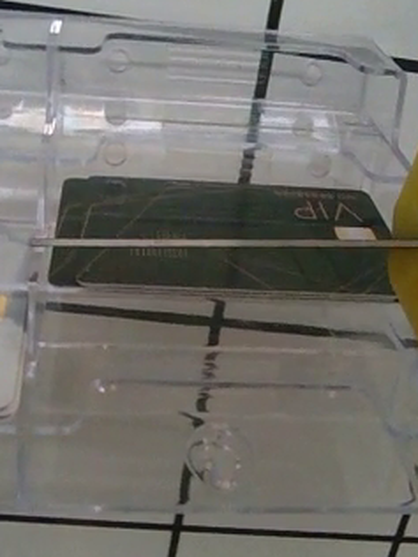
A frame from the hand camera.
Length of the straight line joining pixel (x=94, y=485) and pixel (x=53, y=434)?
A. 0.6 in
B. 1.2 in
B

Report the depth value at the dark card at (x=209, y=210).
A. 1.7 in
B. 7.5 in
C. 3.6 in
B

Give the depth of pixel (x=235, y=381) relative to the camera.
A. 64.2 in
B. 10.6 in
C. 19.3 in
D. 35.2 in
B

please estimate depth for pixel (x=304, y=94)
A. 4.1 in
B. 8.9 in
B

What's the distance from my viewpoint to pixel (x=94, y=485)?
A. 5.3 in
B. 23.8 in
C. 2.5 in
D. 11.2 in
D

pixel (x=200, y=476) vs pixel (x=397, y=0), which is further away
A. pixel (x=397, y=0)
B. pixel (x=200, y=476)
B

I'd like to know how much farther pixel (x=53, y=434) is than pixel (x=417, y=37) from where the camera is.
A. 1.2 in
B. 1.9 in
B

